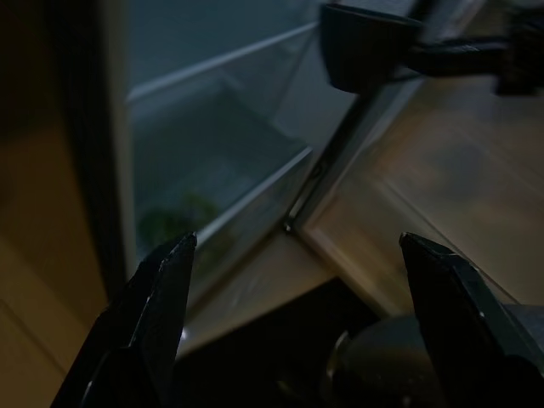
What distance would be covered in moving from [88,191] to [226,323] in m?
0.597

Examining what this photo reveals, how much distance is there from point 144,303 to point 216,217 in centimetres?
47.7

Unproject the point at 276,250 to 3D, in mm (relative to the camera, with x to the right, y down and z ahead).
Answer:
(7, 126, 882)

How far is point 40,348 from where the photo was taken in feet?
1.979

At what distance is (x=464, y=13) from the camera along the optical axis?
43.7 cm

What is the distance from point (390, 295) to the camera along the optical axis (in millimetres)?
774

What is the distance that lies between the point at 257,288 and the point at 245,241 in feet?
0.403

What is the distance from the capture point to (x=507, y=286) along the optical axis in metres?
0.566

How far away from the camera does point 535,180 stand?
1.588ft

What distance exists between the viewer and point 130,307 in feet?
0.235

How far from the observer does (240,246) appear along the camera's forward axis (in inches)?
30.59

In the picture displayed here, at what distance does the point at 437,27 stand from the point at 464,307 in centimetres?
50.7

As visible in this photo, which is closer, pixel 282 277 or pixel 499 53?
pixel 499 53

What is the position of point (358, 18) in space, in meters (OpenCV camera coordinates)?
(0.065, -0.142, 0.259)

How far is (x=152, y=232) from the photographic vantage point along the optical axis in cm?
63.5

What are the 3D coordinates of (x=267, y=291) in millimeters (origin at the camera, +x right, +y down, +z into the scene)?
(-16, 217, 810)

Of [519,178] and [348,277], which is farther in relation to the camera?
[348,277]

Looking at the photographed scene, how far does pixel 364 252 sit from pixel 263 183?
1.045 feet

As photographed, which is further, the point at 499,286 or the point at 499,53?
the point at 499,286

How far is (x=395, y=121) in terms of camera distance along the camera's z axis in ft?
1.862

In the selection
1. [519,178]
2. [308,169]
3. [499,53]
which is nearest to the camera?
[499,53]

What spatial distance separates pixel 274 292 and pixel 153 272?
2.491 feet

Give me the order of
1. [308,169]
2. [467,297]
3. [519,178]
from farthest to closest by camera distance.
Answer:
[308,169] → [519,178] → [467,297]
